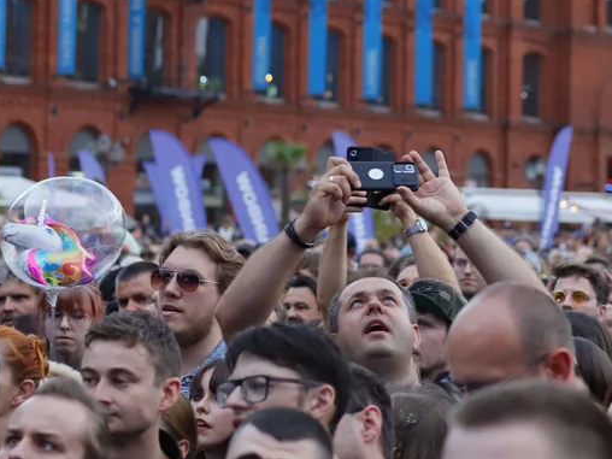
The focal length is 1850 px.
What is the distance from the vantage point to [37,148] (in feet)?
186

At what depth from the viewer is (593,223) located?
177ft

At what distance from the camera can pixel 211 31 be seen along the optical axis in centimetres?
6162

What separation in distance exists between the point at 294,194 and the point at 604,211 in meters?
10.2

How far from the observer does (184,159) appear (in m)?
22.9

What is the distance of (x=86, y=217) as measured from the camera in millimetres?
9018

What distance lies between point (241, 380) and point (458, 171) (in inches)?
2371

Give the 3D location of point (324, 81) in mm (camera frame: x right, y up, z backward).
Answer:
(630, 5033, -62960)

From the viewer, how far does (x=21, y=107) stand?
2215 inches

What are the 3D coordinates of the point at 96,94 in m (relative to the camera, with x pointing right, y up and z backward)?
(-6.49, 4.20, -58.02)

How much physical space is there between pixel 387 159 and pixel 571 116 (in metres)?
63.0

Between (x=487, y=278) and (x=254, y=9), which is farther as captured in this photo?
(x=254, y=9)

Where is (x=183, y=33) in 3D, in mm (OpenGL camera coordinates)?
(-3976, 6390, -60485)

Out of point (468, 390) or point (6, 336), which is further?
point (6, 336)

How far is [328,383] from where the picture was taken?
592 centimetres

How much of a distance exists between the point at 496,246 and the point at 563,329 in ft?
5.71

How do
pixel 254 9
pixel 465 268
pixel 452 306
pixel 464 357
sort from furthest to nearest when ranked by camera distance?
pixel 254 9
pixel 465 268
pixel 452 306
pixel 464 357

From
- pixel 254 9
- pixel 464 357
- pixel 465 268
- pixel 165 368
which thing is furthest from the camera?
pixel 254 9

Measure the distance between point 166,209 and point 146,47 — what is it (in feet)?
124

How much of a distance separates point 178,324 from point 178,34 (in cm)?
5262

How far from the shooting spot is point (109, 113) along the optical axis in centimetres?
5836

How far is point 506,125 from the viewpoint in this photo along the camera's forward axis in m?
68.0

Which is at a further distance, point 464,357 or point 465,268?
point 465,268
